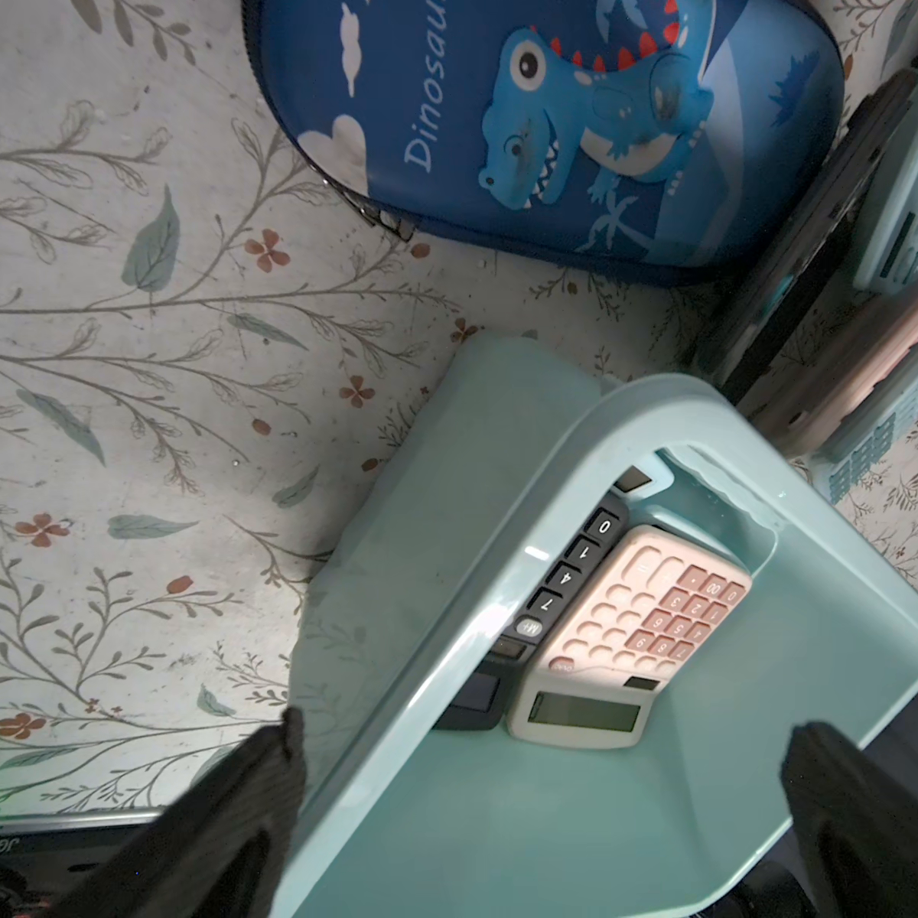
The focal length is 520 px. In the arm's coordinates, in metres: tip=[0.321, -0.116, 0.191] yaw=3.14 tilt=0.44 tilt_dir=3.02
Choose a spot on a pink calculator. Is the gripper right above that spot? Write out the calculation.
Pink calculator: at (662, 594)
Where the gripper would land: (478, 623)
Error right in the image ≈ 0.139 m
Error up in the image ≈ -0.127 m (measured in the arm's xy plane; from this camera angle, the point appears above the landing spot)
Image right, in the arm's axes = (cos(yaw), sin(yaw)) = (cos(3.14), sin(3.14)) = (-1.000, 0.002)
Image up, in the arm's axes = (-sin(yaw), cos(yaw)) = (-0.002, -1.000)
Move = error right × image right + error up × image up = 0.139 × (-1.000, 0.002) + (-0.127) × (-0.002, -1.000) = (-0.139, 0.127) m
Goal = tip + move = (0.321, -0.116) + (-0.139, 0.127) = (0.182, 0.011) m
Length of the move = √((-0.139)² + 0.127²) = 0.188 m
Lined up (within 0.02 m)? 0.188 ≥ 0.02, so no
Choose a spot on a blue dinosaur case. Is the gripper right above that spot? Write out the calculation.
Blue dinosaur case: at (601, 135)
Where the gripper would land: (478, 623)
Error right in the image ≈ 0.090 m
Error up in the image ≈ 0.093 m
Image right, in the arm's axes = (cos(yaw), sin(yaw)) = (cos(3.14), sin(3.14)) = (-1.000, 0.002)
Image up, in the arm's axes = (-sin(yaw), cos(yaw)) = (-0.002, -1.000)
Move = error right × image right + error up × image up = 0.090 × (-1.000, 0.002) + 0.093 × (-0.002, -1.000) = (-0.090, -0.093) m
Goal = tip + move = (0.321, -0.116) + (-0.090, -0.093) = (0.231, -0.209) m
Length of the move = √((-0.090)² + (-0.093)²) = 0.129 m
Lined up (within 0.02 m)? 0.129 ≥ 0.02, so no
